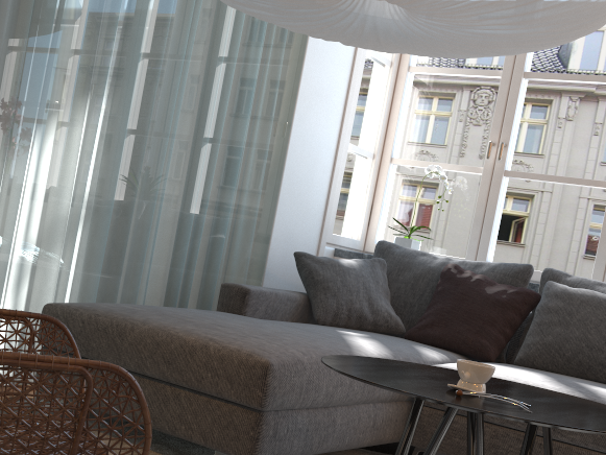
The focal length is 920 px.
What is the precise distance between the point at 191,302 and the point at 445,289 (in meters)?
1.16

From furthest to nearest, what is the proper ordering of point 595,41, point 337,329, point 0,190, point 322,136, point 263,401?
1. point 595,41
2. point 322,136
3. point 337,329
4. point 0,190
5. point 263,401

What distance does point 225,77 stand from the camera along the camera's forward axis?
411cm

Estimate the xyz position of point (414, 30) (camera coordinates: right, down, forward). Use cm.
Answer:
(34, -60, 288)

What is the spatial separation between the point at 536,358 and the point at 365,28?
165 centimetres

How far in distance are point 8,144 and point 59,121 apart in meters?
0.24

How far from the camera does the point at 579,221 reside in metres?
60.5

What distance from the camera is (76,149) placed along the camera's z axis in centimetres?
344

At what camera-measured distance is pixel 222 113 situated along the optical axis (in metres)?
4.13

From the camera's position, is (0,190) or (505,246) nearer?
(0,190)

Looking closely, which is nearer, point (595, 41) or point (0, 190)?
point (0, 190)

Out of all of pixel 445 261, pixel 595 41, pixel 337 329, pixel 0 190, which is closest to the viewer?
pixel 0 190

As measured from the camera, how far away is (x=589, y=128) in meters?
60.9

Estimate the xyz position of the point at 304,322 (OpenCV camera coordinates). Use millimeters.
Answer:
(5, 441, 4231)

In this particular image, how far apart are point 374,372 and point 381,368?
10cm

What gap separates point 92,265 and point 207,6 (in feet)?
3.95

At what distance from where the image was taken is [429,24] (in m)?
2.78

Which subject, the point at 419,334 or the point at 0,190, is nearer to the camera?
the point at 0,190

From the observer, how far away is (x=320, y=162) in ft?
15.9

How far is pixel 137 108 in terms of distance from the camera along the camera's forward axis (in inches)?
145

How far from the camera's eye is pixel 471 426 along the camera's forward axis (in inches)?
81.8

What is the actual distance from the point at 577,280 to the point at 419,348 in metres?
0.84

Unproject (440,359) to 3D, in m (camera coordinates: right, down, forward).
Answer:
(0.56, 0.54, 3.73)
